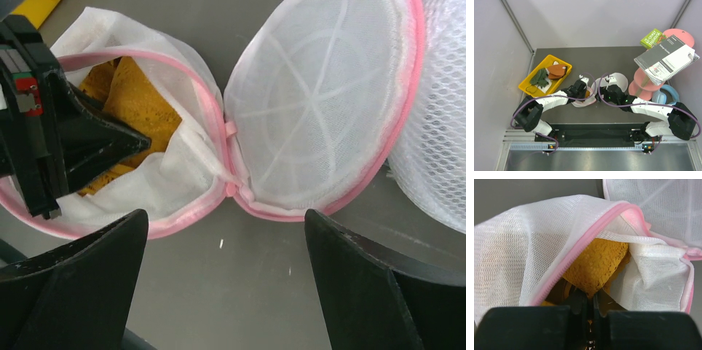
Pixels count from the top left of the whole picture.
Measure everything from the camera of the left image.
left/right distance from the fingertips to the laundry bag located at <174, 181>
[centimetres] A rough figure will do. Maybe 4 cm to the left.
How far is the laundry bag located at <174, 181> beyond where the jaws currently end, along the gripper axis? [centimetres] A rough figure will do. I'd say 5 cm.
